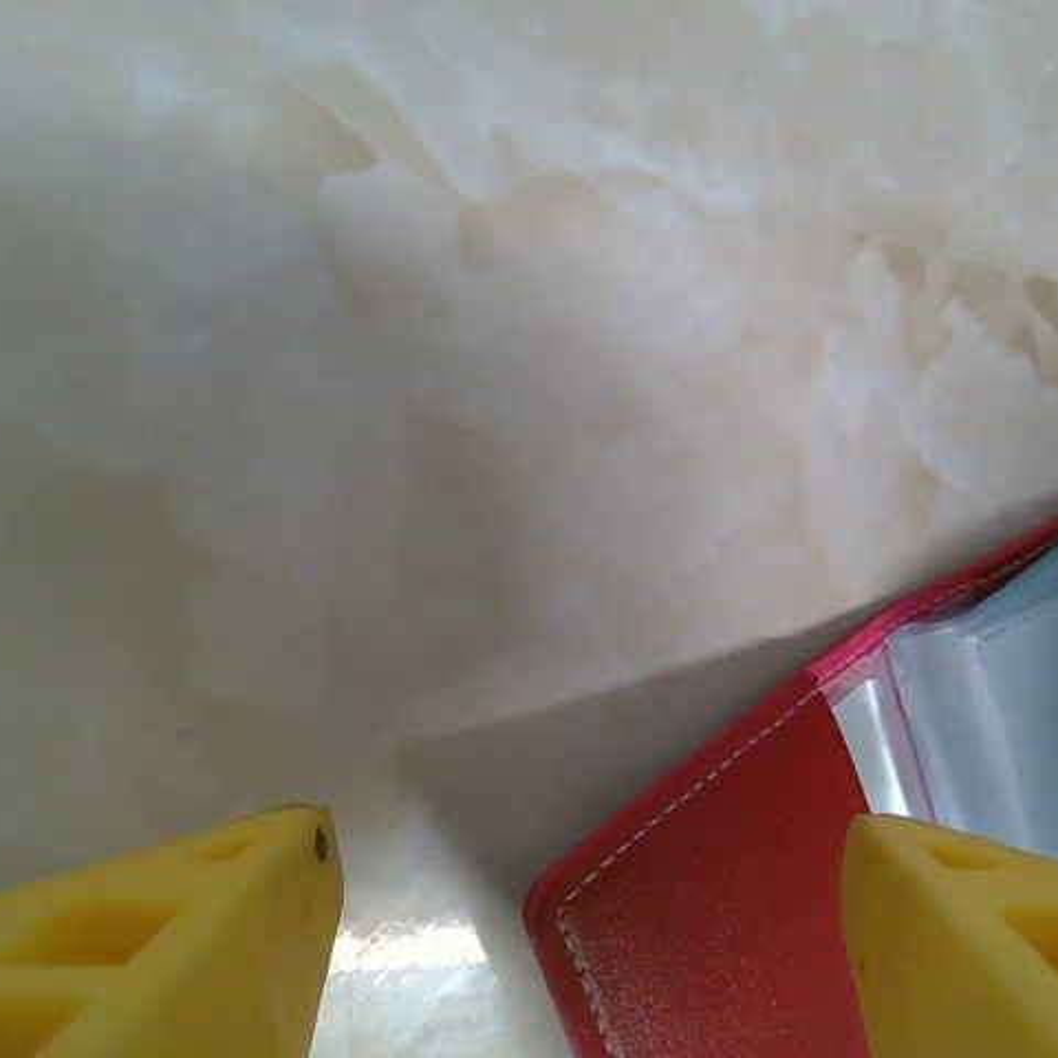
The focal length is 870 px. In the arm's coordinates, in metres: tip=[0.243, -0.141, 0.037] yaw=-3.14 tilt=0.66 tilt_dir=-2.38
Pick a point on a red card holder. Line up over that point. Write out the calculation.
Red card holder: pixel (713, 882)
Where the gripper would land: (495, 786)
Error right in the image: about 0.029 m
Error up in the image: about -0.015 m
Image right, in the arm's axes = (cos(yaw), sin(yaw)) = (cos(-3.14), sin(-3.14)) = (-1.000, -0.002)
Image up, in the arm's axes = (-sin(yaw), cos(yaw)) = (0.002, -1.000)
Move = error right * image right + error up * image up = 0.029 * (-1.000, -0.002) + (-0.015) * (0.002, -1.000) = (-0.029, 0.015) m
Goal = tip + move = (0.243, -0.141) + (-0.029, 0.015) = (0.214, -0.126) m
Length of the move = sqrt((-0.029)^2 + 0.015^2) = 0.033 m
Already lined up (within 0.02 m)? 0.033 >= 0.02, so no
